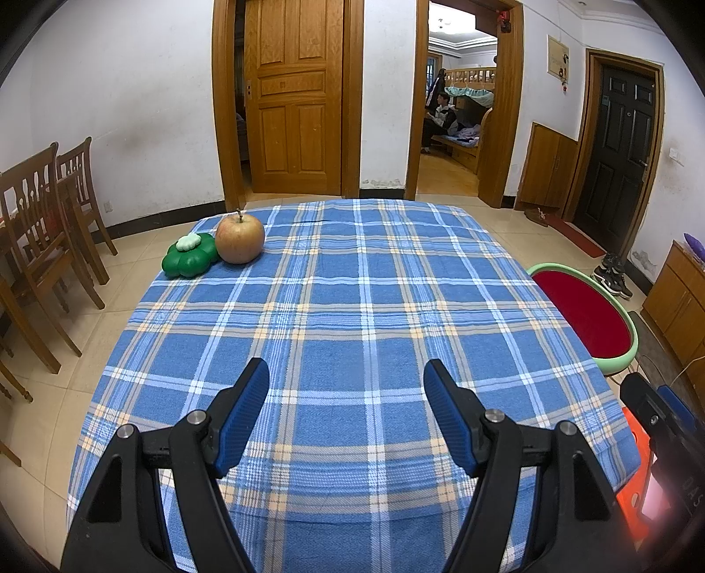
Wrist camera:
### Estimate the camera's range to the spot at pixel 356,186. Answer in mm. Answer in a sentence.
Along the camera's viewing axis, the spot at pixel 356,186 is 1867 mm out.

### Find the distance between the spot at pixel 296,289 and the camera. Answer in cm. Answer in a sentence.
The z-distance from the camera to the spot at pixel 296,289 is 30.6 cm.

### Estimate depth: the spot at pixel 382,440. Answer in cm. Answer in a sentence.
From the viewpoint of this photo, the spot at pixel 382,440 is 17.3 cm away.

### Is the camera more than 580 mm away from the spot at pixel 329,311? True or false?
False.

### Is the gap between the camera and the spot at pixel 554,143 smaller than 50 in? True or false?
False.

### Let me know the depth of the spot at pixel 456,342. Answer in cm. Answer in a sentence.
The camera sees the spot at pixel 456,342 at a depth of 24.8 cm.

